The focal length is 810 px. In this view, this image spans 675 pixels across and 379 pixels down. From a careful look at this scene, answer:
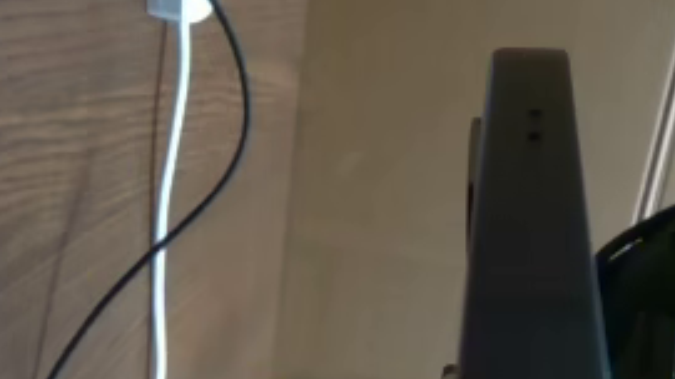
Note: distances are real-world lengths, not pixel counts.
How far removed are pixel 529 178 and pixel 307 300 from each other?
3.199 feet

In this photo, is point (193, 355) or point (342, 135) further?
point (342, 135)

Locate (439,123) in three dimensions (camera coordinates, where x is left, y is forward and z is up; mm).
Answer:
(-125, 983, 79)

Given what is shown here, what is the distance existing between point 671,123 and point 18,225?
743 millimetres

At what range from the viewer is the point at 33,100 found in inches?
17.37

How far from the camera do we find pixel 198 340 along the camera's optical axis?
754 millimetres

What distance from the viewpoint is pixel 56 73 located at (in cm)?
45.9

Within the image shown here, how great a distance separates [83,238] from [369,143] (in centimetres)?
53.4

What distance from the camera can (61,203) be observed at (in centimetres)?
48.1

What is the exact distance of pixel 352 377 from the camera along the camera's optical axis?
1.08 m

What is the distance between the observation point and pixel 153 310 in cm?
63.4

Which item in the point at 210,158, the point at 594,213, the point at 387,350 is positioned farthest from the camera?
the point at 387,350

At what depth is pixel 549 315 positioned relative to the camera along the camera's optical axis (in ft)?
0.27

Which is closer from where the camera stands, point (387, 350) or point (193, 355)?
point (193, 355)

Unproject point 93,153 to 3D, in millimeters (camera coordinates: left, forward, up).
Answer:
(139, 510, 19)

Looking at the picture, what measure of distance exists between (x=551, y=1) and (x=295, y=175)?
14.60 inches

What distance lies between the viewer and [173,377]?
27.51 inches

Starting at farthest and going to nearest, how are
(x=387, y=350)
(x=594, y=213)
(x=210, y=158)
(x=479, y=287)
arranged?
(x=387, y=350), (x=594, y=213), (x=210, y=158), (x=479, y=287)

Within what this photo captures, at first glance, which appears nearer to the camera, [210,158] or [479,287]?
[479,287]

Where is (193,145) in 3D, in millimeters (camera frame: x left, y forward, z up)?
(108, 668, 32)

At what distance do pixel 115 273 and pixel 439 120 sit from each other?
1.697 feet

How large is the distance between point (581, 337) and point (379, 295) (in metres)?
0.97

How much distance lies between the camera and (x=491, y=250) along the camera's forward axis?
92 mm
